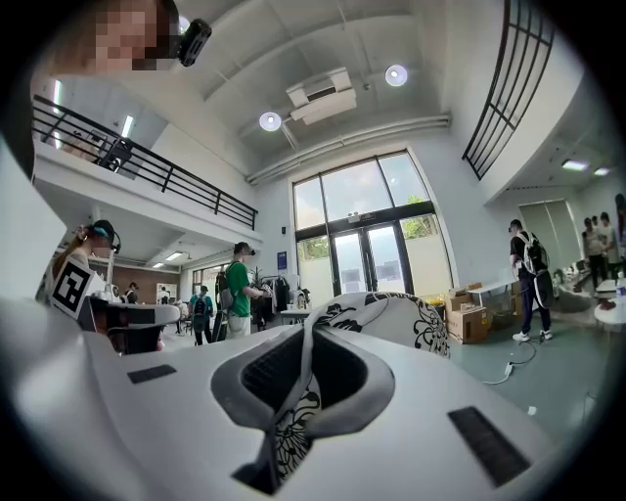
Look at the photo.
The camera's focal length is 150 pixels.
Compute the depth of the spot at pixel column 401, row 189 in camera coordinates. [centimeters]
306.2

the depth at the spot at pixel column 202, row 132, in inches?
105.2

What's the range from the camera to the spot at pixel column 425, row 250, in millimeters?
2629

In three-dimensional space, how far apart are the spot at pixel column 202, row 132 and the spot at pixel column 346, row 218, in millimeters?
4375

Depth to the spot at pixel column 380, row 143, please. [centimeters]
312.7

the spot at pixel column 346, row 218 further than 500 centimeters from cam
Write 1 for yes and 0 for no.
0

